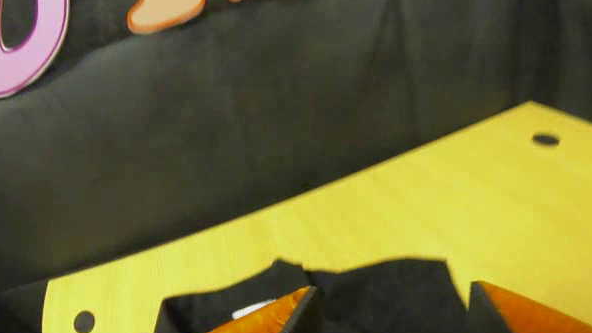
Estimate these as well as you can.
Seen from the camera, of the wooden table near 550,218 and the spot at pixel 278,96 the further one is the spot at pixel 278,96.
From where the picture was taken, the spot at pixel 404,329 is about 269 millimeters away.
Subtracting the depth of the spot at pixel 413,230 from that of the spot at pixel 151,254 gives 66 millimeters.
The black cloth wall near 249,118 has a depth from the camera of 484 millimeters.
In this image, the depth of the spot at pixel 256,241 is roughly 447 millimeters.
The actual distance between the black cloth wall near 249,118 and the spot at pixel 278,96 is close to 59 millimeters.
